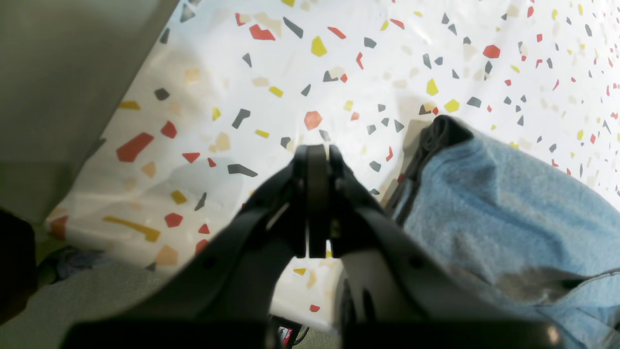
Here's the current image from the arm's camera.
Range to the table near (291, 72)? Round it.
Approximately 0.18 m
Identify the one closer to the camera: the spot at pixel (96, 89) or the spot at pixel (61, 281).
The spot at pixel (96, 89)
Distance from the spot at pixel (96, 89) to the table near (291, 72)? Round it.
Approximately 0.12 m
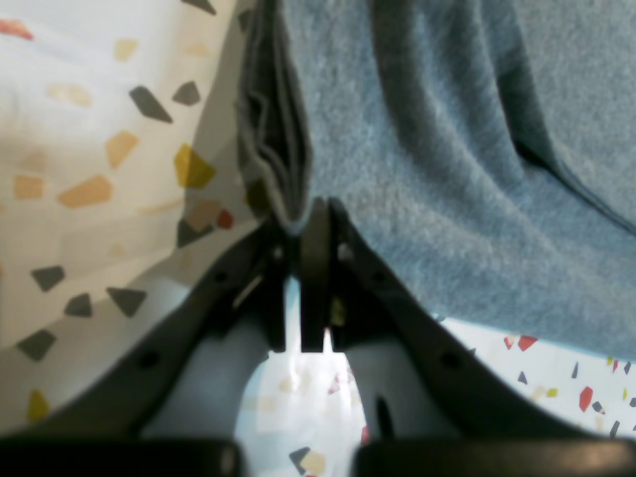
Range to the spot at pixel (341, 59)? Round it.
Approximately 0.12 m
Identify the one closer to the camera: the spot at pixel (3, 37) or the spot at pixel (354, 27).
The spot at pixel (3, 37)
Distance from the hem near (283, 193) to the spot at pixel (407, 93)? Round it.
Approximately 0.06 m
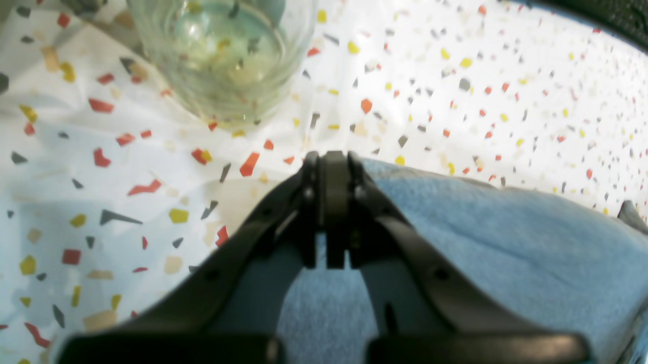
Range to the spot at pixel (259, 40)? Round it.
Approximately 0.21 m
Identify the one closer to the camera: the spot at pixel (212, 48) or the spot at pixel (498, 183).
The spot at pixel (212, 48)
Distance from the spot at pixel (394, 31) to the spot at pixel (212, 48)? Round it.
Approximately 0.16 m
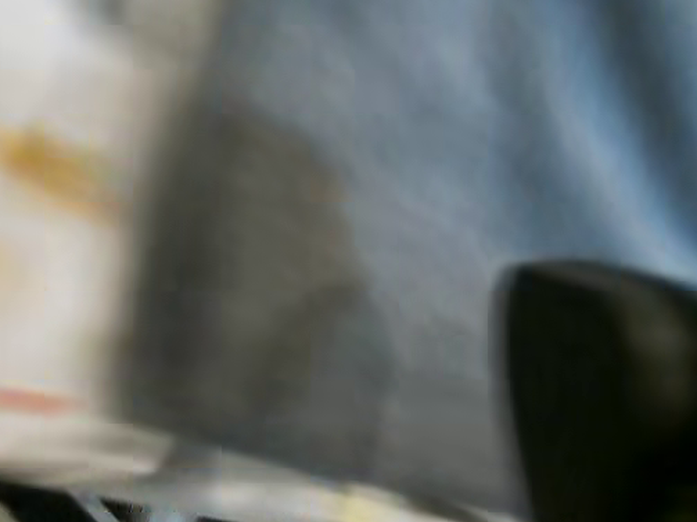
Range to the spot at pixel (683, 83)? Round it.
Approximately 0.17 m
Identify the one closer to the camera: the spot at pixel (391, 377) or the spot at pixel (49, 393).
The spot at pixel (49, 393)
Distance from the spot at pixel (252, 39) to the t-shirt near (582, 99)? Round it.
Approximately 0.07 m
